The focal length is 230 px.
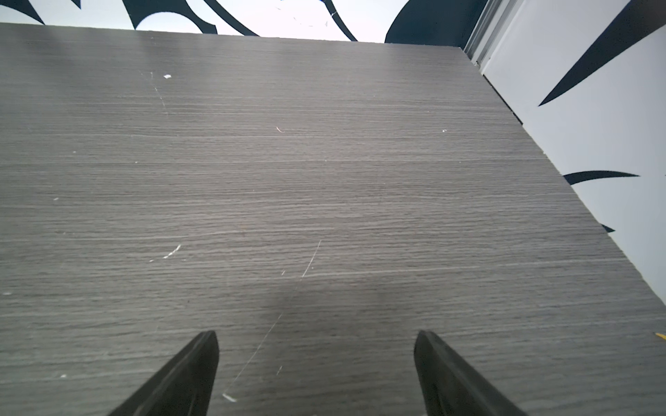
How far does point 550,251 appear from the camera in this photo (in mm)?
172

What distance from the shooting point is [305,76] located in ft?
0.955

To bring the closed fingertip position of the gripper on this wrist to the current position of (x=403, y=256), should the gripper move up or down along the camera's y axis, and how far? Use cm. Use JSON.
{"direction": "up", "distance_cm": 2.0}

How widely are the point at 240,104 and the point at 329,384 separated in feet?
0.797

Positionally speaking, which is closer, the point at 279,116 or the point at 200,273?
the point at 200,273

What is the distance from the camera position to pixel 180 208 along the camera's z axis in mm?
171

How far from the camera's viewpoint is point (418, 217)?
18.0 centimetres

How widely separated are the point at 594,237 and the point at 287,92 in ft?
0.997

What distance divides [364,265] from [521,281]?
0.354 ft

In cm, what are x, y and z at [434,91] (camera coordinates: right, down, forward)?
(13.8, -13.7, 29.2)

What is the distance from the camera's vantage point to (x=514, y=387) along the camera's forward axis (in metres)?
0.122

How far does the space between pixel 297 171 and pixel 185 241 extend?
0.314 feet

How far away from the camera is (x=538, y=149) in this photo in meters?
0.245

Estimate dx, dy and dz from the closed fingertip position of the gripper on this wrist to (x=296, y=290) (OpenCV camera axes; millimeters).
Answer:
(-18, -4, 48)

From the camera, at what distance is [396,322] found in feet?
0.448

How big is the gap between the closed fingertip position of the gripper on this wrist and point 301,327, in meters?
0.041

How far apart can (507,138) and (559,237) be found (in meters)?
0.116

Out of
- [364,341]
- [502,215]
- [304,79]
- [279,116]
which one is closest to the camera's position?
[364,341]

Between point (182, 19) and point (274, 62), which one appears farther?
point (182, 19)

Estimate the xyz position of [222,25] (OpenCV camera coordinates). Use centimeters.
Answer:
(-15.2, -25.7, 34.8)

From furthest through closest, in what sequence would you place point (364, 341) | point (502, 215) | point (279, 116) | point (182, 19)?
point (182, 19), point (279, 116), point (502, 215), point (364, 341)

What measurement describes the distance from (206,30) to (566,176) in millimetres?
493

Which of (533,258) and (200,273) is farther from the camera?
(533,258)

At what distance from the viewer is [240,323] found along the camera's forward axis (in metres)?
0.132

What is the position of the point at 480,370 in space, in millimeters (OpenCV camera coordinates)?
(84, 81, 125)

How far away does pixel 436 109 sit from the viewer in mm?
267

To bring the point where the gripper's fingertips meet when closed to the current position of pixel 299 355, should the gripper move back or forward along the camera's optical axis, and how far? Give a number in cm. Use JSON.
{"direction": "forward", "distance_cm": 3.0}
